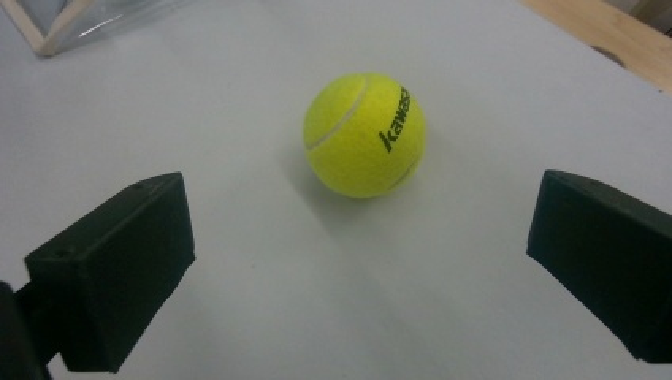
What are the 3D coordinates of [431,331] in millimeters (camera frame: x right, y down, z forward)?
(48, 71, 171)

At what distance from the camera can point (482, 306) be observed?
17.7 cm

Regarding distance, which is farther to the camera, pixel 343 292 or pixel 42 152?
pixel 42 152

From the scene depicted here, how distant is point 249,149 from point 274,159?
1.8cm

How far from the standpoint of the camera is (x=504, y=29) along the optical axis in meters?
0.28

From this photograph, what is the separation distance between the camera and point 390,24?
0.28 m

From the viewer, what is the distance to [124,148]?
0.728 ft

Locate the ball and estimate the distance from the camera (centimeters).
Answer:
[365, 133], 15.9 centimeters

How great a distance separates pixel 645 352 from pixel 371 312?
0.12 meters

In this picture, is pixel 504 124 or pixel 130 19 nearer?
pixel 504 124

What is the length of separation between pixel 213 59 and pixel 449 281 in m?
0.23

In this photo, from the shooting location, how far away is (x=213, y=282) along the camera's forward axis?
0.600 feet

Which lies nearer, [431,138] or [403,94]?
[403,94]

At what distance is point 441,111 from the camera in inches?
9.41

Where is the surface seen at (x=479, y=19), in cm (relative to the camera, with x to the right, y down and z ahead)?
(12.0, -14.2, 28.6)

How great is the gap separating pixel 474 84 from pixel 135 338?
255 mm

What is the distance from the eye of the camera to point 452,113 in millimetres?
239

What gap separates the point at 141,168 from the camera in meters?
0.21
